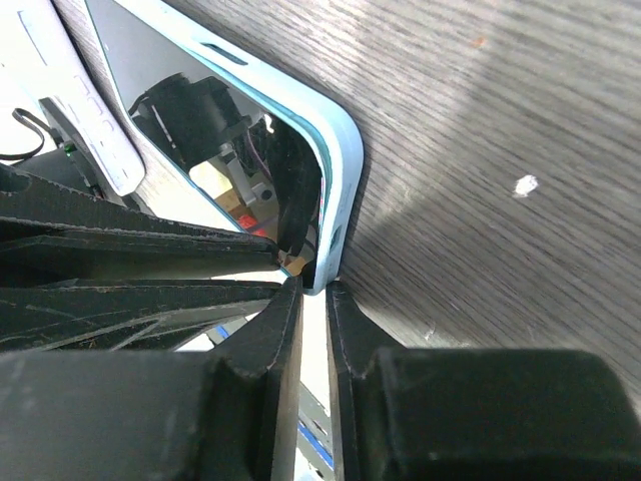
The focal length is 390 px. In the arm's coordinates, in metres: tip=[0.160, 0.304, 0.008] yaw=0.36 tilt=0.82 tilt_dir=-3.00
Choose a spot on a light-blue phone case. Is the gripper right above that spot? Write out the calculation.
Light-blue phone case: at (338, 206)
Where the gripper would land: (327, 278)
Offset right in the picture ≈ 0.016 m
Offset up in the picture ≈ 0.049 m
Picture right, in the arm's axes = (cos(yaw), sin(yaw)) = (cos(0.36), sin(0.36)) = (0.936, 0.352)
Picture up, in the arm's axes = (-sin(yaw), cos(yaw)) = (-0.352, 0.936)
Move = offset right × picture right + offset up × picture up = 0.016 × (0.936, 0.352) + 0.049 × (-0.352, 0.936) = (-0.002, 0.051) m
New position = tip + move = (0.160, 0.304) + (-0.002, 0.051) = (0.158, 0.355) m
Distance to move = √((-0.002)² + 0.051²) = 0.051 m
Lined up (within 0.02 m)? 0.051 ≥ 0.02, so no
